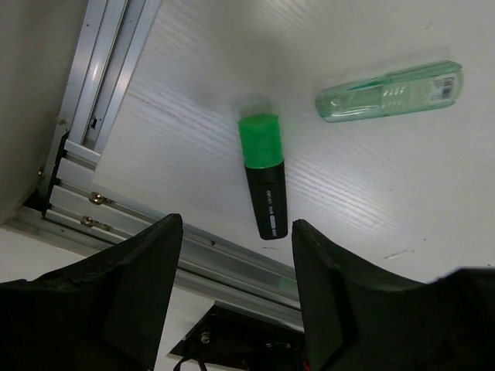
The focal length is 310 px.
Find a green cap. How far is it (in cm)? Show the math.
Position in the image: (260, 133)
Edges: (257, 115), (265, 168)
Size in pixels = √((265 − 257)² + (168 − 115)²) = 54 px
Real size ≈ 3.5 cm
Distance from the camera = focal length × real size ÷ size in pixels = 310 × 3.5 ÷ 54 = 20.1 cm
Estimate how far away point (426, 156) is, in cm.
22.1
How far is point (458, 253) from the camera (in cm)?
28.1
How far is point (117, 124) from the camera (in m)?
0.20
